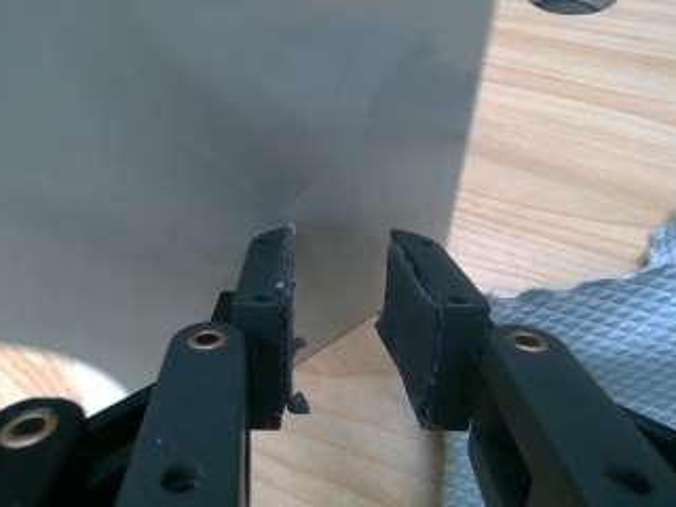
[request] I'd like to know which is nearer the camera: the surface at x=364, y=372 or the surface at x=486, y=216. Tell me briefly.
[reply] The surface at x=364, y=372, it seems.
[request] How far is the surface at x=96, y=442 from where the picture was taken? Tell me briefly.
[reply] 62 millimetres from the camera.
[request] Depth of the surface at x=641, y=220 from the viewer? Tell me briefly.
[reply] The camera is 185 millimetres from the surface at x=641, y=220.
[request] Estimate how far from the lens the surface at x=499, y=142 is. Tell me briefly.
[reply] The camera is 215 millimetres from the surface at x=499, y=142.
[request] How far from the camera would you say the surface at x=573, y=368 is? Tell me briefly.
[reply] The surface at x=573, y=368 sits about 69 millimetres away.
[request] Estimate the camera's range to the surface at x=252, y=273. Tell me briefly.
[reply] It's 86 millimetres away.
